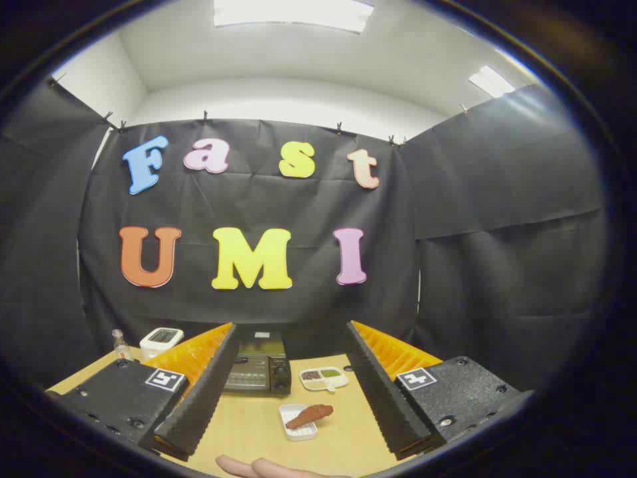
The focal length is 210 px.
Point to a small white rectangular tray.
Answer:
[299,433]

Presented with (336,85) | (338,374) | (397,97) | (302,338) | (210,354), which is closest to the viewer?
(210,354)

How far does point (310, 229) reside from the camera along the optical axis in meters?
1.005

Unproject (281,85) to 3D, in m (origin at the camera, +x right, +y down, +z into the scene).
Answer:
(-0.303, -1.794, 1.579)

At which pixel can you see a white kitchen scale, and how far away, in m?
[160, 342], 0.497 m

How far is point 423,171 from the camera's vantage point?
1122 mm

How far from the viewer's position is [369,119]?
1.730 m

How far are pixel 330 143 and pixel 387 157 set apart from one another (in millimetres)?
381

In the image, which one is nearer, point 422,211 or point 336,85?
point 422,211

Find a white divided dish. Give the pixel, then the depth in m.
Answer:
[325, 378], 0.607 m

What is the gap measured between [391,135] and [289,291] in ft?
4.497

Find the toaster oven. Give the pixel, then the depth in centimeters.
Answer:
[258, 365], 45.5 centimeters

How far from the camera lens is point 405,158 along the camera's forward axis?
4.110 feet

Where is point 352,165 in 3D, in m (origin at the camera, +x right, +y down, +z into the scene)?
(0.200, -0.478, 1.146)

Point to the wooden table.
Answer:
(254,431)

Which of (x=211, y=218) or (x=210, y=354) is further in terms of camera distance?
(x=211, y=218)

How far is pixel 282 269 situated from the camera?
92.7cm

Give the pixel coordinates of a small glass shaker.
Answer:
[118,343]

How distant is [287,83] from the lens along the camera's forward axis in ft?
5.259

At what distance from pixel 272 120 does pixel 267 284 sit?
1.065m

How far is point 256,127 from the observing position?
3.364ft

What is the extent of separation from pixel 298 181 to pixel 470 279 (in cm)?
101.4

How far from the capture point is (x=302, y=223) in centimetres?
100.5
